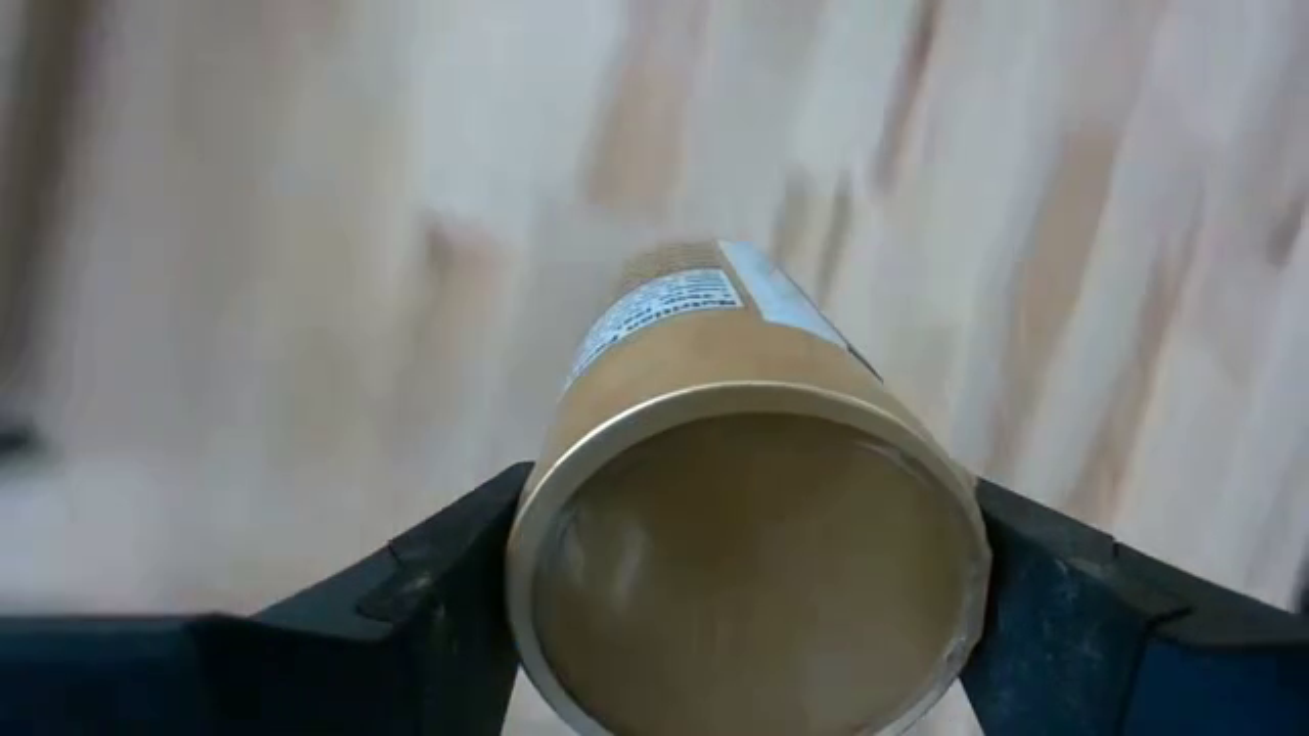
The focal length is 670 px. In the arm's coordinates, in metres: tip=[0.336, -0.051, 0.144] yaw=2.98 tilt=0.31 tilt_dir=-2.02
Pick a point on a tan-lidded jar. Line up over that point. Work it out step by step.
Tan-lidded jar: pixel (747, 563)
Where the gripper would land: (720, 489)
Gap right in the picture: about -0.001 m
Gap up in the picture: about -0.003 m
Picture right, in the arm's axes = (cos(yaw), sin(yaw)) = (cos(2.98), sin(2.98)) = (-0.987, 0.161)
Picture up, in the arm's axes = (-sin(yaw), cos(yaw)) = (-0.161, -0.987)
Move = gap right * picture right + gap up * picture up = -0.001 * (-0.987, 0.161) + (-0.003) * (-0.161, -0.987) = (0.001, 0.003) m
Target = tip + move = (0.336, -0.051) + (0.001, 0.003) = (0.337, -0.048) m
Length of the move = sqrt(0.001^2 + 0.003^2) = 0.003 m
Lined up already (within 0.02 m)? 0.003 < 0.02, so yes
